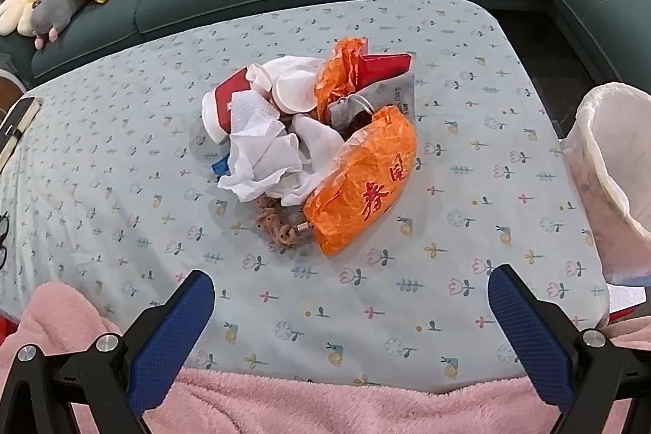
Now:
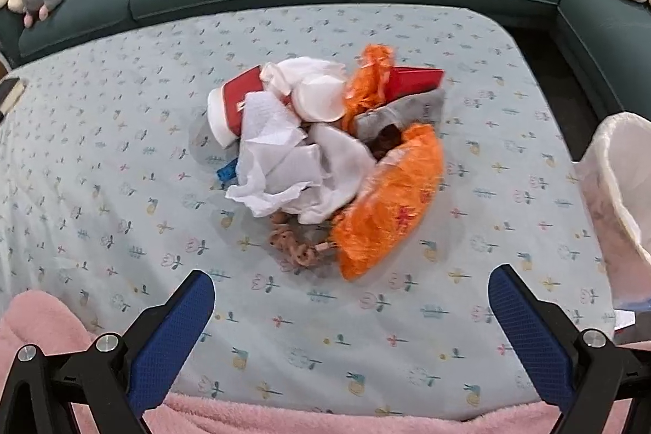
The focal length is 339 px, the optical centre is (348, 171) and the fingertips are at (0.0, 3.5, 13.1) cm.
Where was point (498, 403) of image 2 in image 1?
[477, 377]
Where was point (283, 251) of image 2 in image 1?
[269, 232]
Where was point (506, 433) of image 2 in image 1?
[485, 408]
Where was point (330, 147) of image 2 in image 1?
[306, 135]
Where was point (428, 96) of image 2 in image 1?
[397, 81]
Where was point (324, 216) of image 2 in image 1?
[302, 197]
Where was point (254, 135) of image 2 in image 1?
[240, 129]
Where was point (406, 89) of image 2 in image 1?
[375, 76]
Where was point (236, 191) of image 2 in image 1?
[227, 181]
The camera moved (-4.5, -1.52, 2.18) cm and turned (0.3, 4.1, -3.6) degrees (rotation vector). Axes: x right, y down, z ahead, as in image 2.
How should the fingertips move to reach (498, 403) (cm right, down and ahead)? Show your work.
Same point in image 1: (477, 377)
Lens distortion: too large to triangulate
Depth by eye ≈ 21.4 cm
Right of the camera ≈ 12.6 cm
Down from the camera ≈ 19.5 cm
Offset = (right, down, depth) - fingertips = (12.6, 19.5, 21.4) - (0.0, 3.5, 13.1) = (12.6, 16.0, 8.3) cm
Would the fingertips close on that exact spot? no
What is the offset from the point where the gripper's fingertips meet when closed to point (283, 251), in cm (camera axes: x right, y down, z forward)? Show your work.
Same point in image 1: (269, 232)
Lens distortion: small
Without the rotation = (269, 232) rotated by (-0.3, -4.1, 3.6) degrees = (239, 229)
Disparity in x = 239 - 283 = -44 px
Pixels from centre = 239 - 348 = -109 px
Depth = (focal length * move right - pixels from centre * move ahead) / disparity = (339 * (-4.5) - (-109) * 2.18) / (-44) = (-1525.5 - (-237.62)) / (-44) = -1287.88 / (-44) = 29.3 cm
Right of the camera ≈ -5.8 cm
Down from the camera ≈ 7.1 cm
Offset = (right, down, depth) - fingertips = (-5.8, 7.1, 29.3) - (0.0, 3.5, 13.1) = (-5.8, 3.6, 16.2) cm
Would the fingertips close on that exact spot? no
